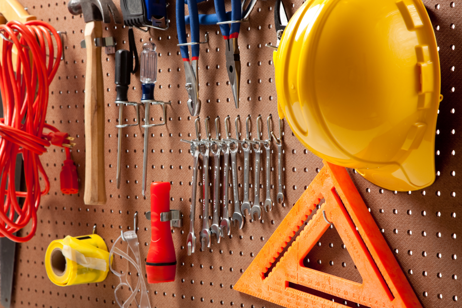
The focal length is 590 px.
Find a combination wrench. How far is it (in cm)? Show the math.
Position in the image: (192, 213)
Opposite edges: (189, 254), (198, 117)
Apparent span = √((198 - 189)² + (254 - 117)²) = 137 px
Real span ≈ 21.0 cm
Distance = focal length · real span / apparent span = 590 · 21.0 / 137 = 90.4 cm
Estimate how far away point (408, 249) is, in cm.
74.8
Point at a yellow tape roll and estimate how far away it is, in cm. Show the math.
Position in the image: (77, 260)
Opposite edges: (44, 265), (108, 256)
Apparent span = √((108 - 44)² + (265 - 256)²) = 65 px
Real span ≈ 10.8 cm
Distance = focal length · real span / apparent span = 590 · 10.8 / 65 = 98.0 cm
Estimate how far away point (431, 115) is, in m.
0.672
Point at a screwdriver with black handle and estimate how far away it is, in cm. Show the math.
Position in the image: (122, 95)
Opposite edges: (118, 188), (123, 49)
Apparent span = √((123 - 118)² + (188 - 49)²) = 139 px
Real span ≈ 21.9 cm
Distance = focal length · real span / apparent span = 590 · 21.9 / 139 = 93.0 cm
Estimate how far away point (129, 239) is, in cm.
98.1
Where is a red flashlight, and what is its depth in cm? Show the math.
Position in the image: (161, 237)
Opposite edges: (159, 182), (161, 282)
Apparent span = √((161 - 159)² + (282 - 182)²) = 100 px
Real span ≈ 15.3 cm
Distance = focal length · real span / apparent span = 590 · 15.3 / 100 = 90.3 cm
